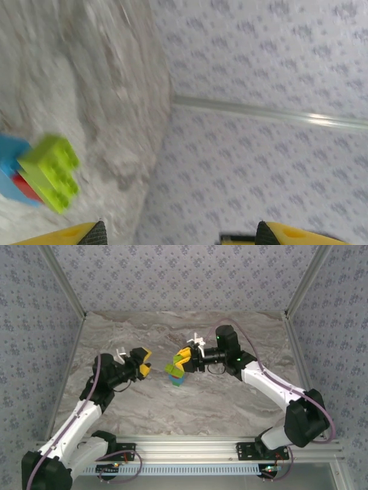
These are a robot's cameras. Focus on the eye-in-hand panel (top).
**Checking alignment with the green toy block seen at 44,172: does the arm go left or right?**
left

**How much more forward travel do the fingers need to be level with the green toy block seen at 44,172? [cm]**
7.2

